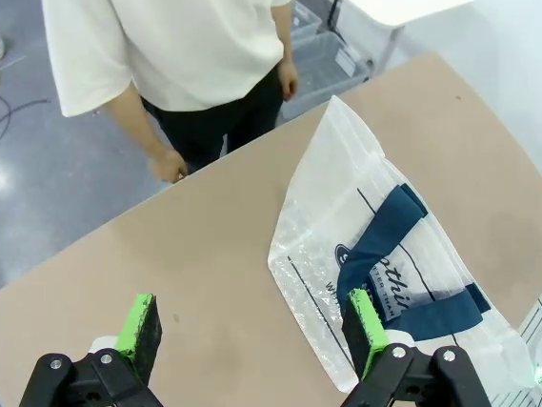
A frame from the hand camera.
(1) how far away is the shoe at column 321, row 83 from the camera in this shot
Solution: Not in frame.
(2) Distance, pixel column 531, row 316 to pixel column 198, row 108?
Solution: 89.7 cm.
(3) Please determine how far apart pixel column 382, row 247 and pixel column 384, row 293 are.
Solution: 5.7 cm.
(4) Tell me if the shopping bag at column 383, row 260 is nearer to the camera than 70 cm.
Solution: Yes.
